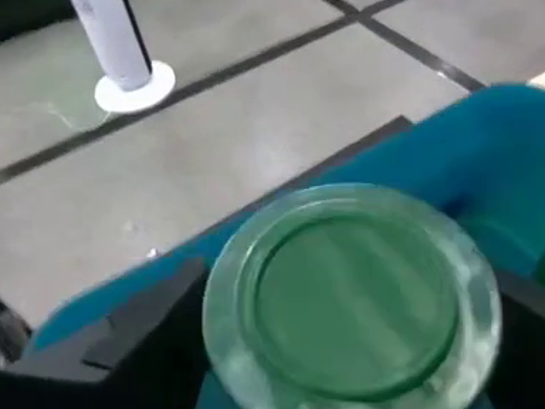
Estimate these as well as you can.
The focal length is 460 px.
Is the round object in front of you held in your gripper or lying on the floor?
It is held in your gripper, above the container.
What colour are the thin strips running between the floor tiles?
Dark grey
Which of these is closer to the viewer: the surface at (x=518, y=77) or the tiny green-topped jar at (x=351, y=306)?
The tiny green-topped jar at (x=351, y=306).
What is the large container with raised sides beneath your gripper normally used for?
It is normally used for holding or carrying things.
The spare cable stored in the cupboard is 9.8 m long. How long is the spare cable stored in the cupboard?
9.8 m
